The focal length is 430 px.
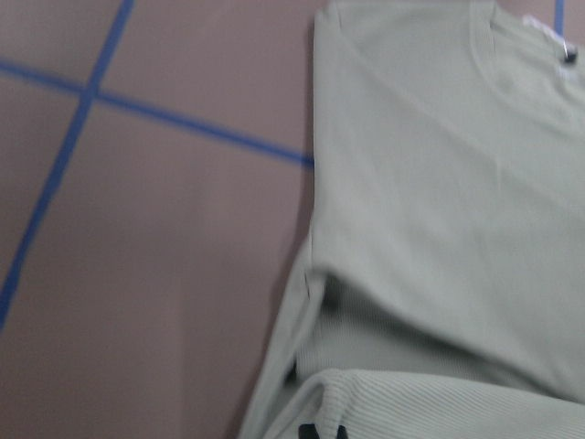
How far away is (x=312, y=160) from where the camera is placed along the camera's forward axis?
1.153 feet

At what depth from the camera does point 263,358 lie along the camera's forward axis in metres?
0.30

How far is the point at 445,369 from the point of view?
0.32 metres

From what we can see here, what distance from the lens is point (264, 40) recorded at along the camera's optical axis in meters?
0.38

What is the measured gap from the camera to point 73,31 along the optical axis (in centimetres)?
34.6

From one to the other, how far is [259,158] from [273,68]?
0.09 metres

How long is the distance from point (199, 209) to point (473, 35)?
31.8cm

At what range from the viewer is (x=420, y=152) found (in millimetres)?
366

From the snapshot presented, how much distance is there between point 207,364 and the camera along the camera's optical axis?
0.29 meters

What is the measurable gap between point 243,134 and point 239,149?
14 millimetres

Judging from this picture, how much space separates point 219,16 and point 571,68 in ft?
1.15

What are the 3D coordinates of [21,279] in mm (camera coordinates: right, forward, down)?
(-185, 289, 39)

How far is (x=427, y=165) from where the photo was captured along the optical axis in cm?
36.3

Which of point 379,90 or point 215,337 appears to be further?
point 379,90

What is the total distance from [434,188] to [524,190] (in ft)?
0.28

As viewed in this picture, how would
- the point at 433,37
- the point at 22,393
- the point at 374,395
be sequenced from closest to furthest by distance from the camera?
1. the point at 374,395
2. the point at 22,393
3. the point at 433,37

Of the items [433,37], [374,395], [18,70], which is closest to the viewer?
[374,395]

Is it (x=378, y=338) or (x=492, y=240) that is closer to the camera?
(x=378, y=338)

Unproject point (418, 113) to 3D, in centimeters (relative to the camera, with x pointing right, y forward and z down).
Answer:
(11.1, 37.7, -9.6)

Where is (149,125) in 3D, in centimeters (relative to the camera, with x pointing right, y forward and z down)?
(-11.4, 33.7, -7.6)

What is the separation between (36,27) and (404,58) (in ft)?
1.04

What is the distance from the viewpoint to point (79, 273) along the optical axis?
0.30 m

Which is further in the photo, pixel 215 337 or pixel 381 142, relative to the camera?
pixel 381 142
